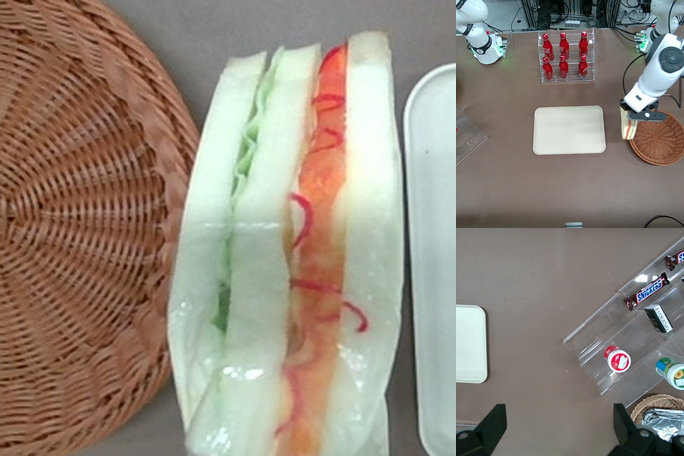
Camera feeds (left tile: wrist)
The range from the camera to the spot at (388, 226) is 5.7 inches.
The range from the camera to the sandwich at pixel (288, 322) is 5.4 inches.
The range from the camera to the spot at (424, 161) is 15.8 inches.
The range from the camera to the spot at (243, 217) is 5.9 inches.
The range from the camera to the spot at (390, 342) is 5.4 inches.
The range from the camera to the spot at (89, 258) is 16.5 inches.
